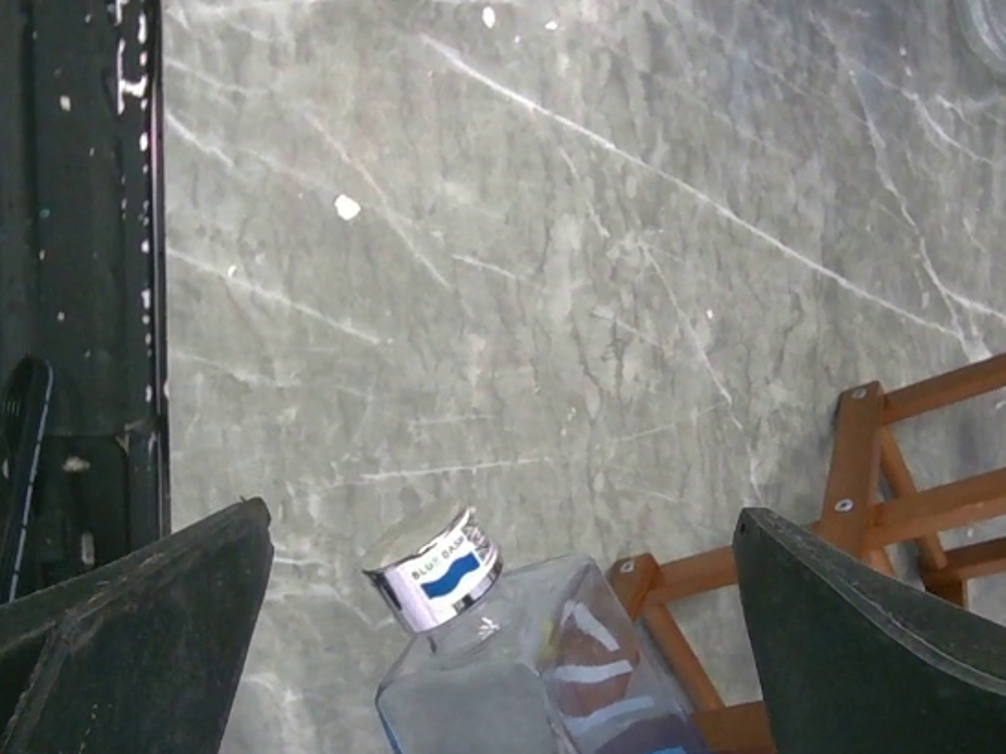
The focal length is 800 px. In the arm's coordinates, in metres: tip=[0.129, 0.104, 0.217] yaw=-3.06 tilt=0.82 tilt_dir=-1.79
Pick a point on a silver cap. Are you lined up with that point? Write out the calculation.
Silver cap: pixel (434, 561)
Spot straight below the gripper: (373, 420)
Offset right in the image ~ -0.002 m
Offset up in the image ~ -0.022 m
Image right, in the arm's axes = (cos(yaw), sin(yaw)) = (cos(-3.06), sin(-3.06)) = (-0.997, -0.082)
Image up, in the arm's axes = (-sin(yaw), cos(yaw)) = (0.082, -0.997)
Move = offset right * image right + offset up * image up = -0.002 * (-0.997, -0.082) + (-0.022) * (0.082, -0.997) = (0.000, 0.022) m
Target = tip + move = (0.129, 0.104) + (0.000, 0.022) = (0.129, 0.126) m
Distance to move = sqrt(0.000**2 + 0.022**2) = 0.022 m
Lined up (within 0.02 m)? 0.022 >= 0.02, so no
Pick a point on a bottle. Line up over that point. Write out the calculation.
Bottle: pixel (548, 745)
Spot straight below the gripper: (373, 420)
Offset right in the image ~ 0.026 m
Offset up in the image ~ -0.072 m
Image right, in the arm's axes = (cos(yaw), sin(yaw)) = (cos(-3.06), sin(-3.06)) = (-0.997, -0.082)
Image up, in the arm's axes = (-sin(yaw), cos(yaw)) = (0.082, -0.997)
Move = offset right * image right + offset up * image up = 0.026 * (-0.997, -0.082) + (-0.072) * (0.082, -0.997) = (-0.032, 0.070) m
Target = tip + move = (0.129, 0.104) + (-0.032, 0.070) = (0.097, 0.174) m
Distance to move = sqrt((-0.032)**2 + 0.070**2) = 0.077 m
Lined up before moving (within 0.02 m)? 0.077 >= 0.02, so no
